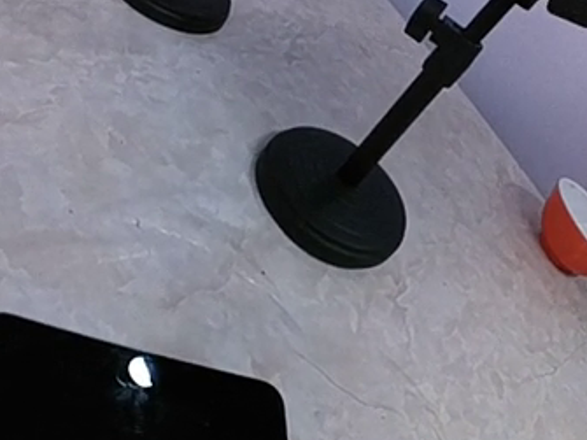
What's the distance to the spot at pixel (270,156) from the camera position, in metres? 0.400 metres
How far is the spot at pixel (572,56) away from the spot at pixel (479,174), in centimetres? 26.1 centimetres
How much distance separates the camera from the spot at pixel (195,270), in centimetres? 32.0 centimetres
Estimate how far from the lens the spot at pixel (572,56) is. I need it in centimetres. 73.4 centimetres
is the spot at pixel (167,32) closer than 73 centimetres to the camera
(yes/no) yes
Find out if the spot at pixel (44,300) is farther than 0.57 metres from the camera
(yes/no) no
